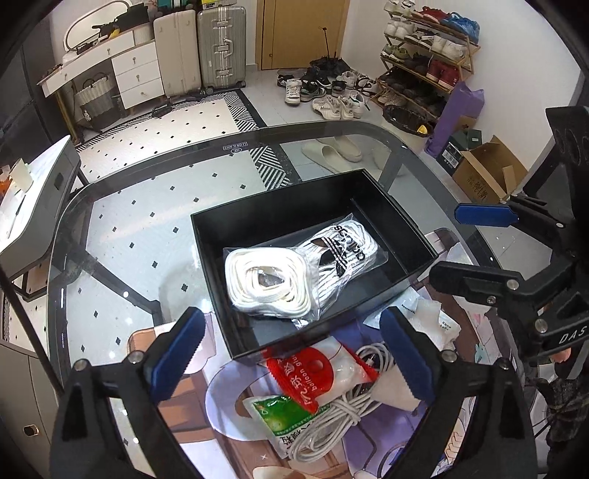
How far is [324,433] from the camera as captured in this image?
0.450ft

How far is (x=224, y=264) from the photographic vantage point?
203 mm

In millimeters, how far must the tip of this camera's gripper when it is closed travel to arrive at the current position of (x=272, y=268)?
66

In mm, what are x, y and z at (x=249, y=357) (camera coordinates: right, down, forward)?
(-28, 71, 129)

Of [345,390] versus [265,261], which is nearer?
[345,390]

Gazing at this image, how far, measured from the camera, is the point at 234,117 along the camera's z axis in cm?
117.2

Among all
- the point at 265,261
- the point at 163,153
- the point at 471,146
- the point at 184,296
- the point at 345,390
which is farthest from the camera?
the point at 471,146

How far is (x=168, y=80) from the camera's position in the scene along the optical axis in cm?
114.0

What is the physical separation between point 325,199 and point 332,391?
18.3 cm

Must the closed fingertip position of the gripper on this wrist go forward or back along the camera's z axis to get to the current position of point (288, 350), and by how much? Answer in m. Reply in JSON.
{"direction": "forward", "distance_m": 0.033}

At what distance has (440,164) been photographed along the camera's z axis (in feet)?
3.769

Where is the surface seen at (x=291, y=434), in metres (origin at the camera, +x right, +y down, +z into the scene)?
(-0.001, 0.157, 0.139)

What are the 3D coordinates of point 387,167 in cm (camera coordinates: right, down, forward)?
(21.1, -17.4, 45.5)

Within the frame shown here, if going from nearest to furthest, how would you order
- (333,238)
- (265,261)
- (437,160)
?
(265,261), (333,238), (437,160)

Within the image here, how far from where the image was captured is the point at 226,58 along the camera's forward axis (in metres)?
1.166

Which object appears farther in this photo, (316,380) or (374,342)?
(374,342)

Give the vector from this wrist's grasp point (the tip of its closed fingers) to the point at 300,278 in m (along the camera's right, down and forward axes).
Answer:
(0.006, -0.007, 0.056)

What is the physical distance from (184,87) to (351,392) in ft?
6.276

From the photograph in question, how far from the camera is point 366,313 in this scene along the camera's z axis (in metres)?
0.205

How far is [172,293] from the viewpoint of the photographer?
63.3 cm

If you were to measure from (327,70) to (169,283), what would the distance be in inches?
83.42

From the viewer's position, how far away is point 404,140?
2.619 feet

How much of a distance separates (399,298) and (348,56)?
256.5 cm

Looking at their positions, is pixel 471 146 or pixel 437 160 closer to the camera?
pixel 471 146

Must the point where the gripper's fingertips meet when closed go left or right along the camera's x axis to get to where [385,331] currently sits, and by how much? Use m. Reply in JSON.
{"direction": "right", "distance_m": 0.046}

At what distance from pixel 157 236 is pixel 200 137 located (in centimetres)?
63.8

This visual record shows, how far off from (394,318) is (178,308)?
2.202ft
